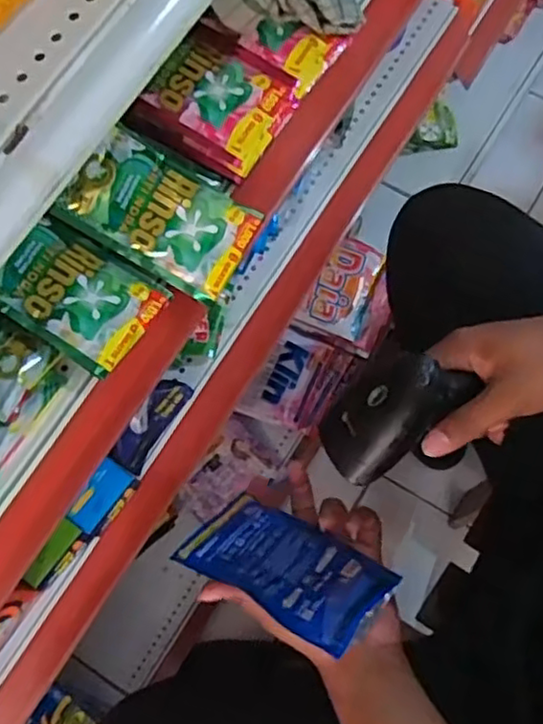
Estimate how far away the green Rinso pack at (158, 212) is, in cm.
43.5
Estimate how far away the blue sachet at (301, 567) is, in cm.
50.9
